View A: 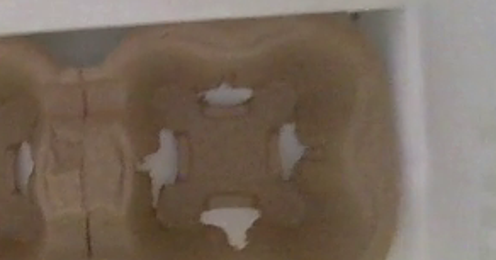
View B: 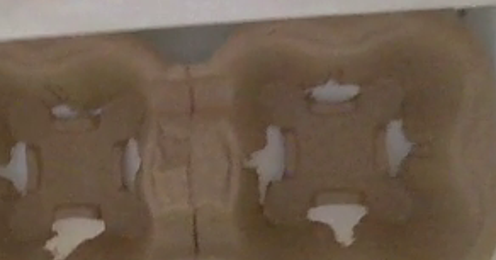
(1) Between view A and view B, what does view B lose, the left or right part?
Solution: right
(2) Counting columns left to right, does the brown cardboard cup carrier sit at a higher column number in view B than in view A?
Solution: yes
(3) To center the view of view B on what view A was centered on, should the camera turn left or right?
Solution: right
